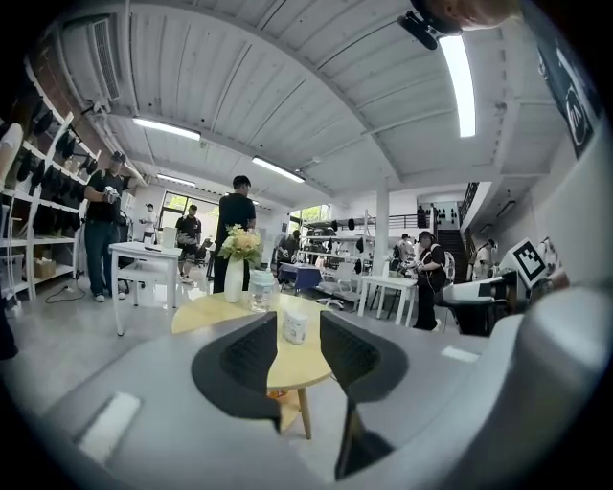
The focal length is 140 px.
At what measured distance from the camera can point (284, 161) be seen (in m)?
3.00

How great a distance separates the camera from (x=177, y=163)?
9.515 ft

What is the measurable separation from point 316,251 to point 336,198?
172.1 centimetres

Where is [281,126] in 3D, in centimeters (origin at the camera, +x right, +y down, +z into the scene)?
(-36.2, -192.8, 200.8)

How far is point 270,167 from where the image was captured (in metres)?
2.65

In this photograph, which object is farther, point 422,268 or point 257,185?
point 257,185

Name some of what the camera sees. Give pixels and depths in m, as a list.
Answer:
- white container (295, 326): 0.335 m

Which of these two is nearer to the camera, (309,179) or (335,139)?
(335,139)

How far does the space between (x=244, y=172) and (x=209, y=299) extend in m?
3.99

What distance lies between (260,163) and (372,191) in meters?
2.78

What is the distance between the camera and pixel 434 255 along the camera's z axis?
57.52 inches

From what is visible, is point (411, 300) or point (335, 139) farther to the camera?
point (335, 139)

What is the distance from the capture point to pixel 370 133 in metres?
1.66

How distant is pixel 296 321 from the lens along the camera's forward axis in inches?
13.29

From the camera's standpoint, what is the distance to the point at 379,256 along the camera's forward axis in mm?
2905

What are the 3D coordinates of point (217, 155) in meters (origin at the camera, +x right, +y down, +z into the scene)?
(-1.999, -2.053, 2.807)

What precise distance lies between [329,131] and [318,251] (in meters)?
2.82

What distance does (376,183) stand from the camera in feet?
10.57
